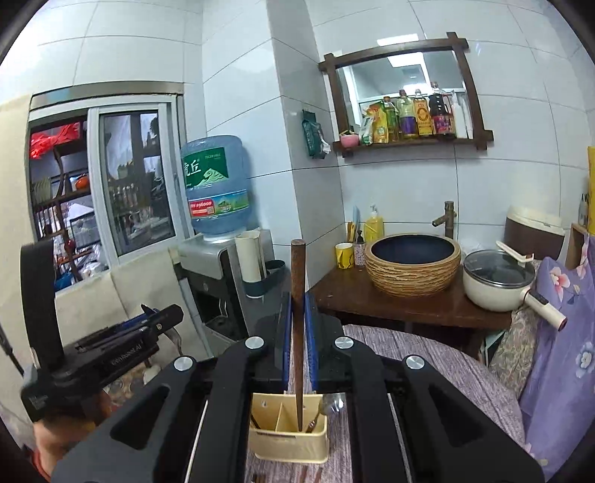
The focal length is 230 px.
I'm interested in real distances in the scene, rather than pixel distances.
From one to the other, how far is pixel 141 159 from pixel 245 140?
50.2cm

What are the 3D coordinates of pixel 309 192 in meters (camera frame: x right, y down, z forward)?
(0.050, -0.196, 0.921)

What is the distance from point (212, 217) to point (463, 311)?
3.033ft

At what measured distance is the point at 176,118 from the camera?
88.1cm

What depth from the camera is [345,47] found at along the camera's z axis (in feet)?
2.794

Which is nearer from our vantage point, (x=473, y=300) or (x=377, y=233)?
(x=473, y=300)

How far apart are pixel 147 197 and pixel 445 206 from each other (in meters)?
1.309

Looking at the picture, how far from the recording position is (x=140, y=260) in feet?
2.642

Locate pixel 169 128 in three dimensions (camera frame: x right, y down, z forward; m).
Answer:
(-0.604, -0.532, 0.877)

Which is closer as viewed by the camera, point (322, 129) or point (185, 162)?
point (185, 162)

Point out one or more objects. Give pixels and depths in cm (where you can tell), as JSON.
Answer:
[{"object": "woven basin", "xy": [413, 264]}, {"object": "holder", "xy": [289, 436], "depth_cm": 22.3}, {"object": "purple striped table", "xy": [447, 369], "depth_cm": 39.3}, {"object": "white pot", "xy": [500, 282]}, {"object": "brown wooden chopstick", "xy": [298, 309], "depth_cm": 11.9}, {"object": "metal spoon", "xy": [331, 404], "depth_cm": 24.7}]

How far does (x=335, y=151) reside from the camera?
3.574ft

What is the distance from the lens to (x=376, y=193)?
41.50 inches

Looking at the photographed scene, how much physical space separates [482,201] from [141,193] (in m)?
1.531

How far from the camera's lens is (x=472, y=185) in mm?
777

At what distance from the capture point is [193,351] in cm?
99.7

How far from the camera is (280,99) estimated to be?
29.28 inches
